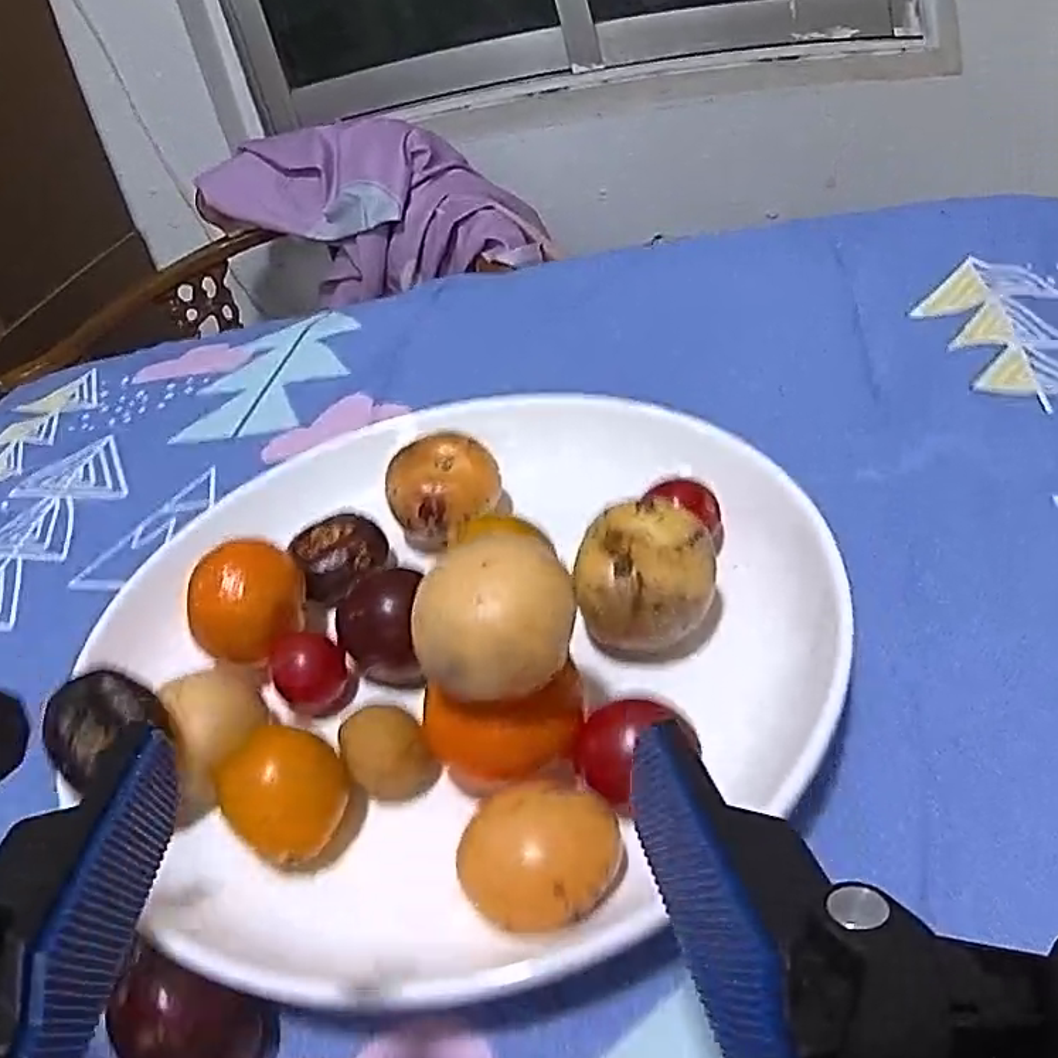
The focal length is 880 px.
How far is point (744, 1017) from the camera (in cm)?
7.4
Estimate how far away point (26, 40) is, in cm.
114.4
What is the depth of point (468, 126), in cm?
125.7
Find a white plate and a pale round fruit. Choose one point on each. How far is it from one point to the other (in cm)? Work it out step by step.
White plate: pixel (383, 931), depth: about 21.3 cm
Pale round fruit: pixel (492, 618), depth: about 20.4 cm
Offset across the image: about 9.0 cm
Depth offset = 21.3 - 20.4 = 0.9 cm
Distance = sqrt(offset across the image^2 + depth offset^2) = sqrt(9.0^2 + 0.9^2) = 9.0 cm
